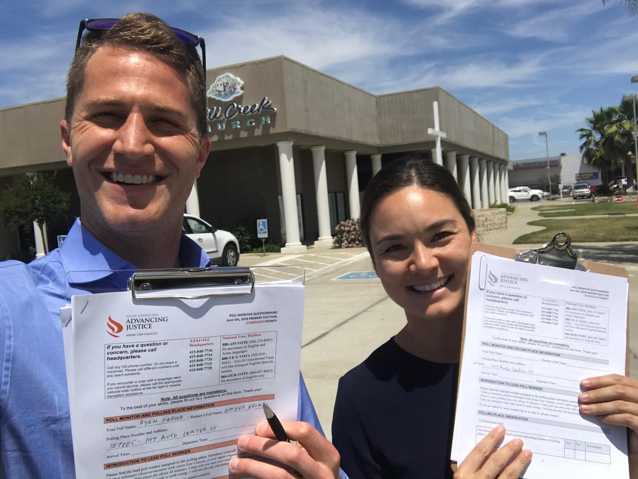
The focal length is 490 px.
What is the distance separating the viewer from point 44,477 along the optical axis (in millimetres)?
1025

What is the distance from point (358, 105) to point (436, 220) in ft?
65.5

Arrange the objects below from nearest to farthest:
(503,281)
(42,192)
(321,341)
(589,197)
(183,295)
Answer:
1. (183,295)
2. (503,281)
3. (321,341)
4. (42,192)
5. (589,197)

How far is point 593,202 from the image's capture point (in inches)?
1655

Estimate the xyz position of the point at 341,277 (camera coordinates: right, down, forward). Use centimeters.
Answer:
(51, 88, 1122)

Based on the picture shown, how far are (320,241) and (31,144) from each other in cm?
1274

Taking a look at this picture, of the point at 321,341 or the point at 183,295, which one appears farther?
the point at 321,341

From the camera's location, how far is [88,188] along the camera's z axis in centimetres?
128

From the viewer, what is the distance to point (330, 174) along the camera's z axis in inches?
909

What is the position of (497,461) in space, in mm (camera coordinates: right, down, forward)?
(477, 594, 1297)

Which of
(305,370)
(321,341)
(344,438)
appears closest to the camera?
(344,438)

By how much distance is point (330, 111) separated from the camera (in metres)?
18.6

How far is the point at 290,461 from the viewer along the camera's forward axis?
1.13 metres

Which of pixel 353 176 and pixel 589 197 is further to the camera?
pixel 589 197

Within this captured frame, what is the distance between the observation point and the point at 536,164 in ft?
248

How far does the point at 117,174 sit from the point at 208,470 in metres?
0.76

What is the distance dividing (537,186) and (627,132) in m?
25.8

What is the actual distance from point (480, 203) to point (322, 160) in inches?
716

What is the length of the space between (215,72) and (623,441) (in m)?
17.7

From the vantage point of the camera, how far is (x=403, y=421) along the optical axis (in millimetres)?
1664

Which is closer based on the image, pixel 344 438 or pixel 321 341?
pixel 344 438

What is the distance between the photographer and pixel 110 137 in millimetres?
1262

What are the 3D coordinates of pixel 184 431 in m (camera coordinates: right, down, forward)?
(-0.29, 0.42, 1.06)
